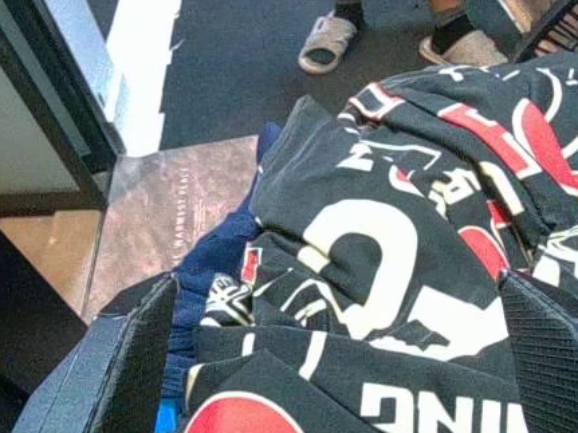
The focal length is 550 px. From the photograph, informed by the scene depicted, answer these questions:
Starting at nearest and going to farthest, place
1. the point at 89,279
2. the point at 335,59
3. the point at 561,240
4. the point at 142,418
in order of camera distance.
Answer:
1. the point at 142,418
2. the point at 561,240
3. the point at 89,279
4. the point at 335,59

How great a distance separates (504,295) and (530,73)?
0.228 metres

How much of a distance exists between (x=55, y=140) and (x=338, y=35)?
2.184 feet

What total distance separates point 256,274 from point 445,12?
1.092m

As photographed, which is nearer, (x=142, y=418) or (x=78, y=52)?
(x=142, y=418)

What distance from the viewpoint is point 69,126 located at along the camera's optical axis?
1043 millimetres

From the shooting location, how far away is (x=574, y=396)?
0.271 ft

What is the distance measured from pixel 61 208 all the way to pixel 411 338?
103.6cm

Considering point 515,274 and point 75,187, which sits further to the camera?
point 75,187

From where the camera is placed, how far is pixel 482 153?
250mm

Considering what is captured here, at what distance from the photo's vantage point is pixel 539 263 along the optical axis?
22.1 centimetres

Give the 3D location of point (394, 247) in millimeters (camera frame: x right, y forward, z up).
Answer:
(45, 236, -13)

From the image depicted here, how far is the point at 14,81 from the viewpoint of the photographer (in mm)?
887

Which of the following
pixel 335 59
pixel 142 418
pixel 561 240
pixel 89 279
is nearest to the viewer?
pixel 142 418

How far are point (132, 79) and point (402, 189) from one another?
123.4 centimetres

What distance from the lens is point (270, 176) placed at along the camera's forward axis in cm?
31.4

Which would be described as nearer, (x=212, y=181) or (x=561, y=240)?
(x=561, y=240)

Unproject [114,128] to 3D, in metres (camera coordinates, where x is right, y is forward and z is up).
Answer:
(-0.361, 1.142, 0.183)

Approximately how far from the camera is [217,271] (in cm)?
31.1

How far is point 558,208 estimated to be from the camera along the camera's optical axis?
0.231 meters

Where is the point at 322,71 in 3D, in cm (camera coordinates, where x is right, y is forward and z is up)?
(7.7, 125.8, 32.6)

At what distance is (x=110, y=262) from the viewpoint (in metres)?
0.998

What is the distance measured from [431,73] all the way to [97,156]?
0.925m
